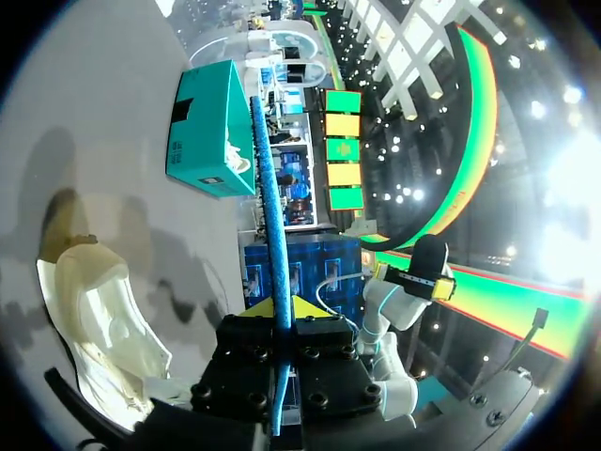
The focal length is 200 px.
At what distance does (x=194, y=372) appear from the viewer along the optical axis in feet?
1.085

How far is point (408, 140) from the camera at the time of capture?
16.510 ft

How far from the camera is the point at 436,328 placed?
390.0 cm

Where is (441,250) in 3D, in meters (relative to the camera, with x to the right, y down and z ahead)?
(0.257, 0.046, 0.269)

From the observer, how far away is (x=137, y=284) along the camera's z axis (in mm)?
238

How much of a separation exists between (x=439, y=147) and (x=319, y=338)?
579.7cm

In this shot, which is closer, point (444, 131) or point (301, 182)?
point (444, 131)

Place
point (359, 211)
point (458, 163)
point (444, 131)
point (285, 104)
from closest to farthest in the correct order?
1. point (458, 163)
2. point (444, 131)
3. point (285, 104)
4. point (359, 211)

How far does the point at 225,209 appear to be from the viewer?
0.799m

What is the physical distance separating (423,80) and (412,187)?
10.822 ft

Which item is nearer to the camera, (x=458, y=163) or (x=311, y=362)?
(x=311, y=362)

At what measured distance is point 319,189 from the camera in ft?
23.979

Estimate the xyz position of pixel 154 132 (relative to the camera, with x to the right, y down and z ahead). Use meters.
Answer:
(-0.274, -0.182, 0.293)

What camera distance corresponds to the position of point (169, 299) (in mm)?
327

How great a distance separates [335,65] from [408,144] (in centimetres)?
459.0

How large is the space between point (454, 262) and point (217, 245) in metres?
5.610

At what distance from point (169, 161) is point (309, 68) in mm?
6333

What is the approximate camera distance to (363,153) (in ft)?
23.606

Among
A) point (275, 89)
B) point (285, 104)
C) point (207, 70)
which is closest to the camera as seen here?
point (207, 70)

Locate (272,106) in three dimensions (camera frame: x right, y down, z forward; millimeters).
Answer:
(-638, -3756, 5576)

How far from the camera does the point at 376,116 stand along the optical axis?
6184 millimetres

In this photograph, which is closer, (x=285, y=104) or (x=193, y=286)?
(x=193, y=286)

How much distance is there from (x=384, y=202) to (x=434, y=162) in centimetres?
268.7
